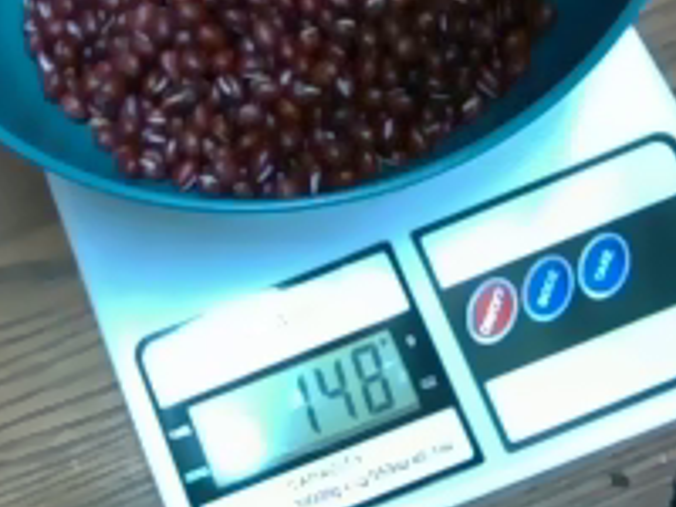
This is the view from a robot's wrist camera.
**Question:** Tell me how far into the scene the scale at <556, 366> sits, measured from the camera. Give it in cm. Digits only.
**Answer:** 27.5

**Question:** Say the depth of the spot at <474, 79>. Give it in cm. Digits only.
**Answer:** 25.0

**Question:** What's the distance to the spot at <21, 393> from the camera position? Give it in cm. Digits only.
**Answer:** 28.8

**Question:** how far is it the scale at <556, 366> to the spot at <228, 21>
Give it in cm. Digits only.
**Answer:** 11.2

**Question:** Find the depth of the spot at <569, 437>. Give it in cm. Digits only.
**Answer:** 27.3

**Question:** how far the spot at <400, 275> from the spot at <21, 393>
Give it in cm. Digits only.
**Answer:** 10.4

**Question:** How far from the camera would you say the spot at <272, 245> is? Give it in cm. Digits only.
**Answer:** 27.6

**Question:** Tell me the distance from the viewpoint to the spot at <400, 275>. Give it in cm. Digits only.
**Answer:** 27.6

